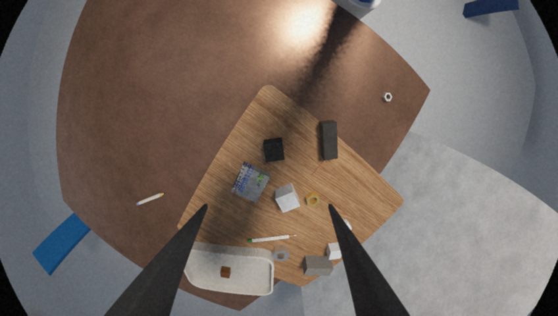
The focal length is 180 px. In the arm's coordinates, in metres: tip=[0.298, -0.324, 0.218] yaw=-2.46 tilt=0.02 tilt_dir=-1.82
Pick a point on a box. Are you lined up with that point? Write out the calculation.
Box: pixel (250, 182)
Spot straight below the gripper: (272, 133)
Error right in the image: about -0.043 m
Error up in the image: about -0.086 m
Image right, in the arm's axes = (cos(yaw), sin(yaw)) = (cos(-2.46), sin(-2.46)) = (-0.777, -0.630)
Image up, in the arm's axes = (-sin(yaw), cos(yaw)) = (0.630, -0.777)
Move = error right * image right + error up * image up = -0.043 * (-0.777, -0.630) + (-0.086) * (0.630, -0.777) = (-0.021, 0.094) m
New position = tip + move = (0.298, -0.324) + (-0.021, 0.094) = (0.277, -0.230) m
Distance to move = sqrt((-0.021)^2 + 0.094^2) = 0.096 m
Lined up (within 0.02 m)? 0.096 >= 0.02, so no
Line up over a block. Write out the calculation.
Block: pixel (274, 149)
Spot straight below the gripper: (272, 133)
Error right in the image: about 0.003 m
Error up in the image: about -0.020 m
Image right, in the arm's axes = (cos(yaw), sin(yaw)) = (cos(-2.46), sin(-2.46)) = (-0.777, -0.630)
Image up, in the arm's axes = (-sin(yaw), cos(yaw)) = (0.630, -0.777)
Move = error right * image right + error up * image up = 0.003 * (-0.777, -0.630) + (-0.020) * (0.630, -0.777) = (-0.015, 0.014) m
New position = tip + move = (0.298, -0.324) + (-0.015, 0.014) = (0.283, -0.310) m
Distance to move = sqrt((-0.015)^2 + 0.014^2) = 0.021 m
Lined up before moving (within 0.02 m)? 0.021 >= 0.02, so no
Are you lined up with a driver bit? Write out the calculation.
Driver bit: pixel (318, 168)
Spot straight below the gripper: (272, 133)
Error right in the image: about 0.086 m
Error up in the image: about -0.069 m
Image right, in the arm's axes = (cos(yaw), sin(yaw)) = (cos(-2.46), sin(-2.46)) = (-0.777, -0.630)
Image up, in the arm's axes = (-sin(yaw), cos(yaw)) = (0.630, -0.777)
Move = error right * image right + error up * image up = 0.086 * (-0.777, -0.630) + (-0.069) * (0.630, -0.777) = (-0.110, -0.001) m
New position = tip + move = (0.298, -0.324) + (-0.110, -0.001) = (0.188, -0.325) m
Distance to move = sqrt((-0.110)^2 + (-0.001)^2) = 0.110 m
Lined up (within 0.02 m)? 0.110 >= 0.02, so no
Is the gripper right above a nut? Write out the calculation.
Nut: pixel (312, 201)
Spot straight below the gripper: (272, 133)
Error right in the image: about 0.080 m
Error up in the image: about -0.144 m
Image right, in the arm's axes = (cos(yaw), sin(yaw)) = (cos(-2.46), sin(-2.46)) = (-0.777, -0.630)
Image up, in the arm's axes = (-sin(yaw), cos(yaw)) = (0.630, -0.777)
Move = error right * image right + error up * image up = 0.080 * (-0.777, -0.630) + (-0.144) * (0.630, -0.777) = (-0.153, 0.061) m
New position = tip + move = (0.298, -0.324) + (-0.153, 0.061) = (0.145, -0.263) m
Distance to move = sqrt((-0.153)^2 + 0.061^2) = 0.165 m
Lined up (within 0.02 m)? 0.165 >= 0.02, so no
